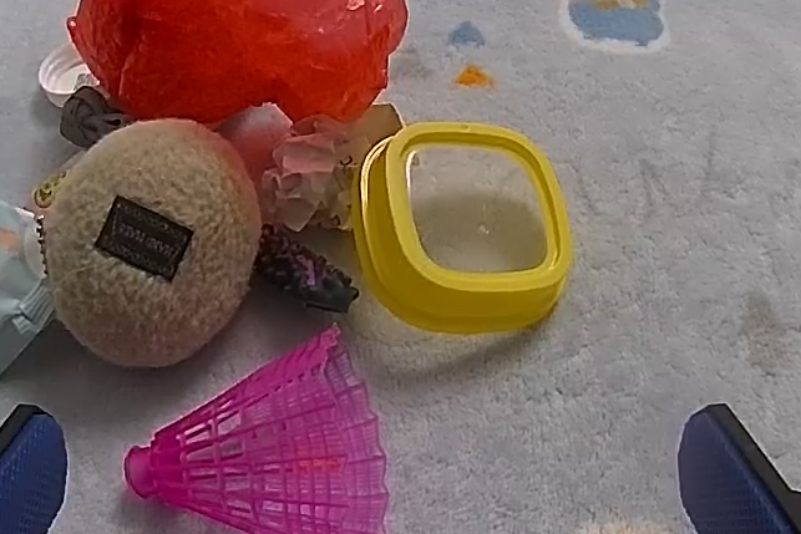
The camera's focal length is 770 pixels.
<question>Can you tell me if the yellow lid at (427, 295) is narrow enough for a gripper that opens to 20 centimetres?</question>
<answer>yes</answer>
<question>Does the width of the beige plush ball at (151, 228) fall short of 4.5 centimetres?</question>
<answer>no</answer>
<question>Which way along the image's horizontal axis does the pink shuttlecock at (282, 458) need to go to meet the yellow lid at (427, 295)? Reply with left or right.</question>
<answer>right</answer>
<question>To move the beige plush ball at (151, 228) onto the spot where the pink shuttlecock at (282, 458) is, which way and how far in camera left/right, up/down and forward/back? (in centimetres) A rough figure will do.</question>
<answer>4 centimetres to the right, 6 centimetres down, 1 centimetre back</answer>
